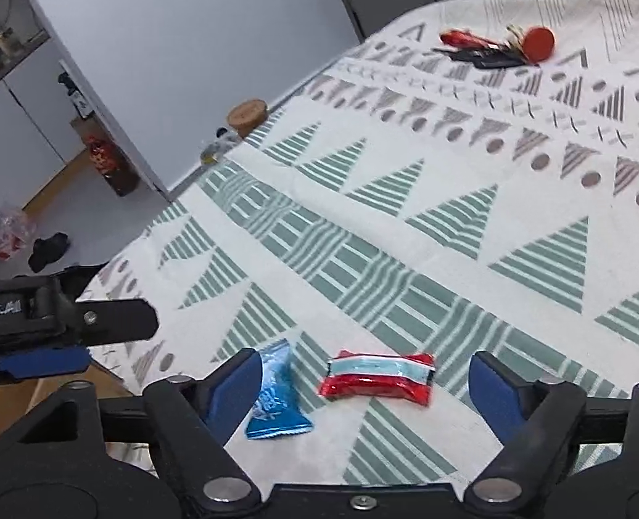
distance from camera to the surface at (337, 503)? ~0.056m.
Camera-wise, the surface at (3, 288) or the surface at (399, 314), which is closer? The surface at (3, 288).
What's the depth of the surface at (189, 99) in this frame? ~1.395m.
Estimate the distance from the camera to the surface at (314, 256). ~0.386m.
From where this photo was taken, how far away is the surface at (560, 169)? ~0.313m.
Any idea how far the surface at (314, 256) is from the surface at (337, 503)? ~0.332m.
